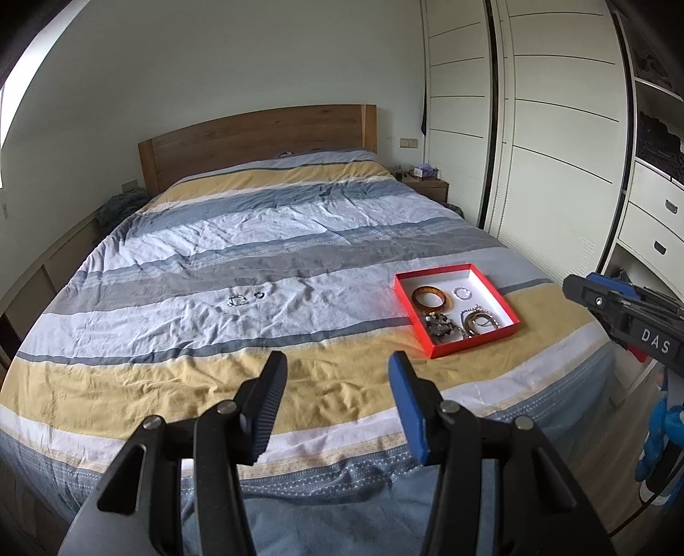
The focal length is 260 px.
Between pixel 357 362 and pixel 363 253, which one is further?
pixel 363 253

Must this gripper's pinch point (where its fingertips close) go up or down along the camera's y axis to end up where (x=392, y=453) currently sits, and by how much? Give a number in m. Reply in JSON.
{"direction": "down", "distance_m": 0.172}

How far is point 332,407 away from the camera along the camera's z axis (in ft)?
1.147

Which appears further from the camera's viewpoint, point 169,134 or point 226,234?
point 169,134

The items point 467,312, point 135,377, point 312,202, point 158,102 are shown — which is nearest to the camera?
point 135,377

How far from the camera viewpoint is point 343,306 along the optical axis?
1.738ft

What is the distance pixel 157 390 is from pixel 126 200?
187.7 cm

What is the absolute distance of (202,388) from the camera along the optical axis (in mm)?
361

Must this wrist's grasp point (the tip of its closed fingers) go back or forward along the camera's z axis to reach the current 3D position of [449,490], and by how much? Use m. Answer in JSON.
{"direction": "back", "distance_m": 0.087}

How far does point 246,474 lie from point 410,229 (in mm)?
815

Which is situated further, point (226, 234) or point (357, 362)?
point (226, 234)

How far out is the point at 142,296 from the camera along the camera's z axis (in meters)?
0.571

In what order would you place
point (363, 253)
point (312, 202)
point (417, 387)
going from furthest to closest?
point (312, 202), point (363, 253), point (417, 387)

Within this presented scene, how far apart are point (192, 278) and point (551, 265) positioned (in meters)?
1.599

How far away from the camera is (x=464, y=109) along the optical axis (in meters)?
1.382

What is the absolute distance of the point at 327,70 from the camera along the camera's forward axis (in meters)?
1.476

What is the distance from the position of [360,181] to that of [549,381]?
4.416ft

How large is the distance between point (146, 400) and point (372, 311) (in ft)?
1.507

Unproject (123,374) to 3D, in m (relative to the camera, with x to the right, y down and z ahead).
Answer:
(-0.420, 0.168, 0.363)

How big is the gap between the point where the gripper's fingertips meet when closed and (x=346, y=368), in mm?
293

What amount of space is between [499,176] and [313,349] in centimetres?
158.8

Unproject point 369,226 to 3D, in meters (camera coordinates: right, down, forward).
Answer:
(0.102, -0.208, 0.862)

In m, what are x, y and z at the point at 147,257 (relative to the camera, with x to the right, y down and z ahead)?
(-0.690, -0.111, 0.763)

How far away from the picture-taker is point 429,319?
1.522 feet

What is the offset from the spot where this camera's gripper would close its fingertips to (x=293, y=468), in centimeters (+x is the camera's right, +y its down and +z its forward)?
(-5.4, 18.2, 12.7)

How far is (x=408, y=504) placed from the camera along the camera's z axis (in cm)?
21.9

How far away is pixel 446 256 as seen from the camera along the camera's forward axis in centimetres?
67.2
